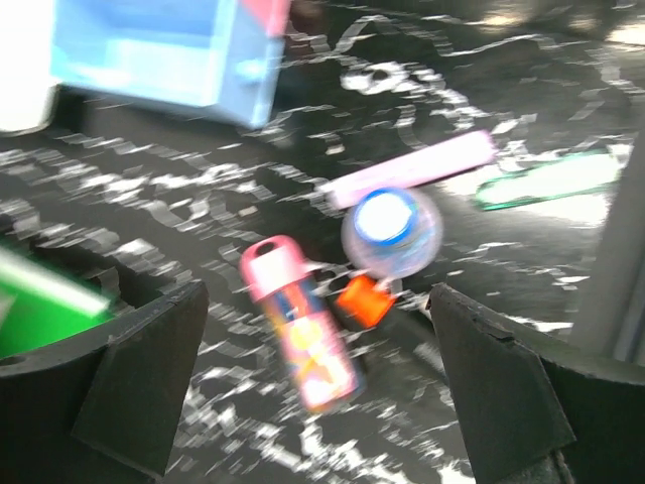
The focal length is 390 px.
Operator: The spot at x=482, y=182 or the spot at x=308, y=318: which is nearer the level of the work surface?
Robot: the spot at x=482, y=182
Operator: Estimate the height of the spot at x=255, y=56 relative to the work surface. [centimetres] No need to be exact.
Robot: 3 cm
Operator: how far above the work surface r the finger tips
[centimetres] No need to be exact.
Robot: 16 cm
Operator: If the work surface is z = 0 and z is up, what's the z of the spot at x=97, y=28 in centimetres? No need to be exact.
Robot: 3 cm
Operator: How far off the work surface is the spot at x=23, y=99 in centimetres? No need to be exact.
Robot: 4 cm
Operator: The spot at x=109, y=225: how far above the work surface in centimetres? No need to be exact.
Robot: 0 cm
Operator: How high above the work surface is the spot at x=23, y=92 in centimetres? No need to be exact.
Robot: 4 cm
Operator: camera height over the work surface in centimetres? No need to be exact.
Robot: 31 cm
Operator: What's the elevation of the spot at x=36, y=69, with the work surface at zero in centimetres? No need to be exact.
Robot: 3 cm
